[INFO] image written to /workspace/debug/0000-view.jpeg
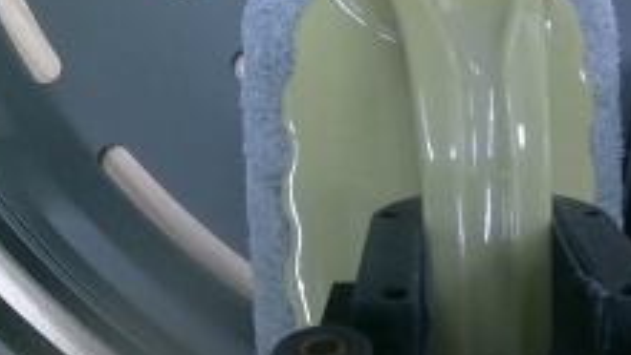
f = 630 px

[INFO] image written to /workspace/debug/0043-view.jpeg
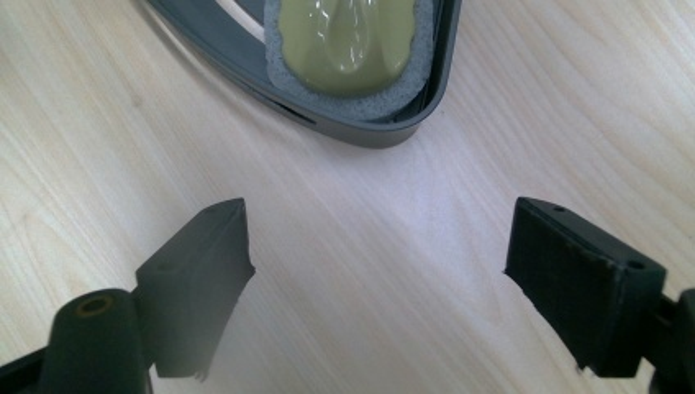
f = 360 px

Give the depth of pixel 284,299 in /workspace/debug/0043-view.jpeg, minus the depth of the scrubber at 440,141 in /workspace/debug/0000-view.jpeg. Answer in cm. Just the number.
9.6
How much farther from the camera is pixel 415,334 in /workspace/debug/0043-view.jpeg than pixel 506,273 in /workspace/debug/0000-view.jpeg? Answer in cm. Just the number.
9.9
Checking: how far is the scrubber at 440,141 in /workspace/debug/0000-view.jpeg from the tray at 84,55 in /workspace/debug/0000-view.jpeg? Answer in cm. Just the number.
10.9
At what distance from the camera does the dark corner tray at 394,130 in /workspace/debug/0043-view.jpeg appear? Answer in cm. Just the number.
15.0
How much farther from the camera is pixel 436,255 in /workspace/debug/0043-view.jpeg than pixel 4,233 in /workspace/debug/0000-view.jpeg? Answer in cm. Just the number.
2.7
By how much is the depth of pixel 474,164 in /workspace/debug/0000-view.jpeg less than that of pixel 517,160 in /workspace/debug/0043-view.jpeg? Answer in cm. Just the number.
10.3
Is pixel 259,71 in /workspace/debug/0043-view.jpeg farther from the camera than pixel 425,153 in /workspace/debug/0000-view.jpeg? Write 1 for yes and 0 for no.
1
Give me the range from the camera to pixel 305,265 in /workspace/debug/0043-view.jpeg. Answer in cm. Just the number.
18.7
